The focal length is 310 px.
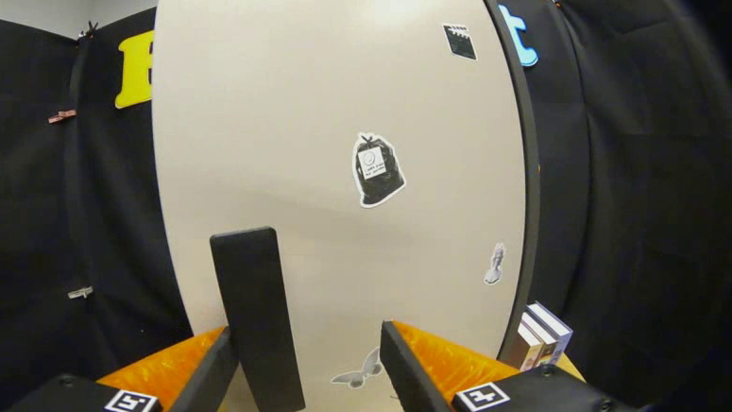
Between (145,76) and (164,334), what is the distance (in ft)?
3.028

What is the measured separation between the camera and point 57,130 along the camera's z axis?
0.570 meters

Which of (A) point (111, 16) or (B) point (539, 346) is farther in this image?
(A) point (111, 16)

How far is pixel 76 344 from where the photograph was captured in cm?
54.0

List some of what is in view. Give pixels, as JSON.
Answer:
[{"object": "dark upright bar handle", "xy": [257, 323]}, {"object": "pale shoe cabinet door", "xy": [299, 129]}]

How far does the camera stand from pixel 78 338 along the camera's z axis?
55.6cm

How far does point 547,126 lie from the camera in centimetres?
84.3

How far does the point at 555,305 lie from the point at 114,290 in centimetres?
149.4

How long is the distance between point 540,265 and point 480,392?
39.86 inches

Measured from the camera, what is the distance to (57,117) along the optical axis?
0.562 meters

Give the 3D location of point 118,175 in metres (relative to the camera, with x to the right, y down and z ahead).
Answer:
(-0.700, -0.100, 0.676)

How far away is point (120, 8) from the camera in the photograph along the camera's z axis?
63.4cm

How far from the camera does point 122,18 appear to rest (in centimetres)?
64.0

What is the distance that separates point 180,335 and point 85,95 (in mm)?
954

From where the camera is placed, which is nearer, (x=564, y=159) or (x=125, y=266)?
(x=125, y=266)

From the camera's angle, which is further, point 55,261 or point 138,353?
point 138,353

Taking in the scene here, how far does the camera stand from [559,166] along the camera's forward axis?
860 millimetres

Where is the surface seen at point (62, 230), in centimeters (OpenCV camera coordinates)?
(-88.6, 9.4, 58.6)
